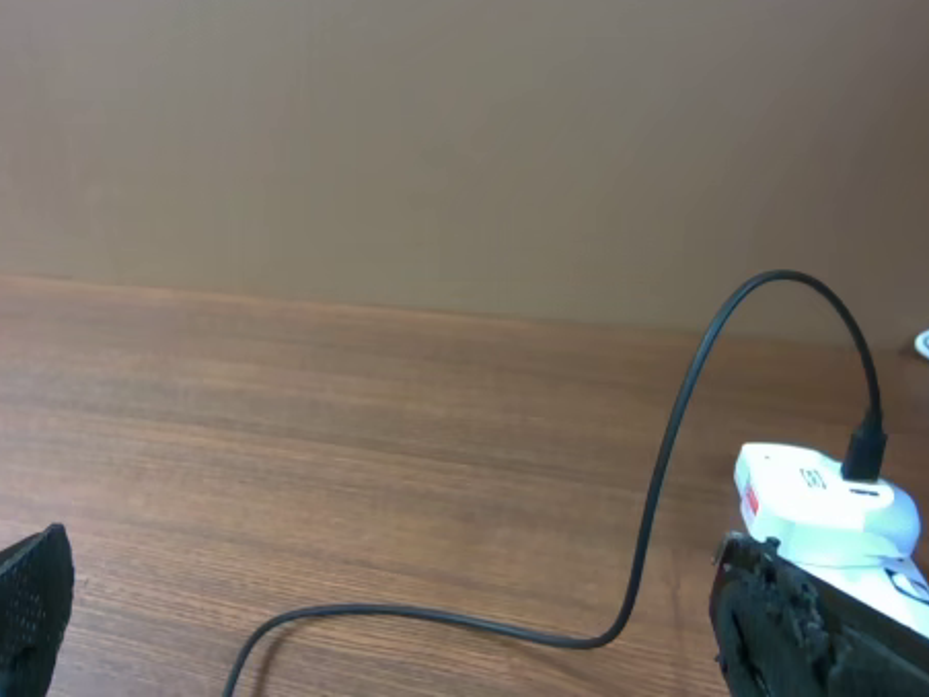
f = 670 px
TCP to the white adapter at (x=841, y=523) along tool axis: 17 cm.
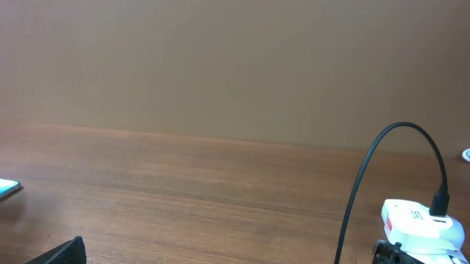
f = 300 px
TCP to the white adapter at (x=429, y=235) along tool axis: 17 cm.
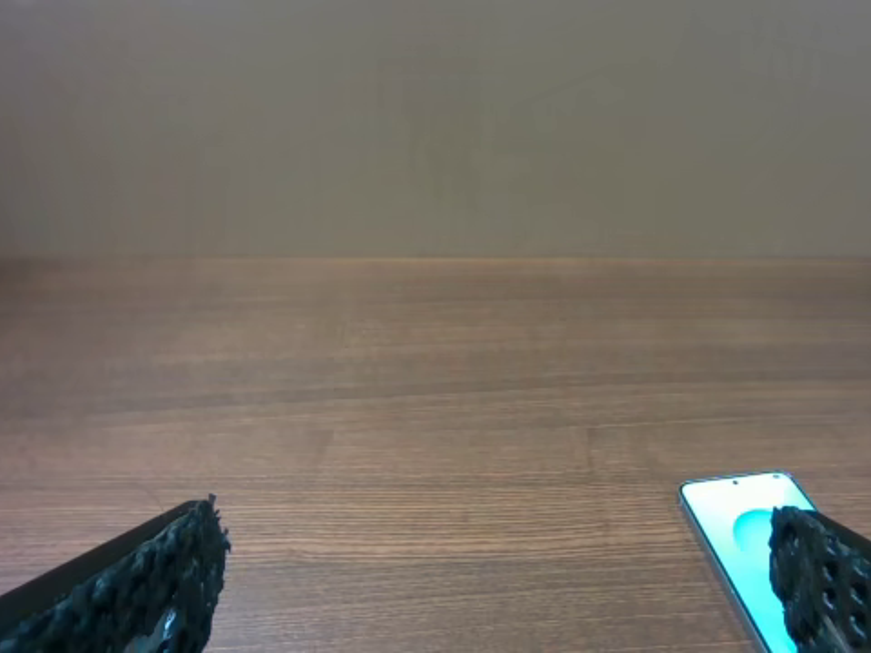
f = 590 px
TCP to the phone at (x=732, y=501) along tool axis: 18 cm.
